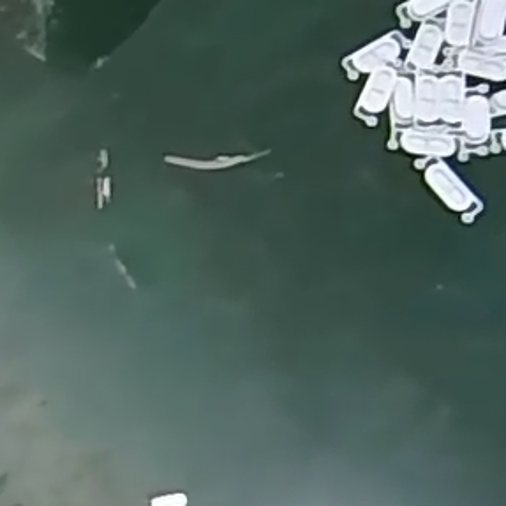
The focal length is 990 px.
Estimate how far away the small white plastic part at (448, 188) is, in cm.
29.9
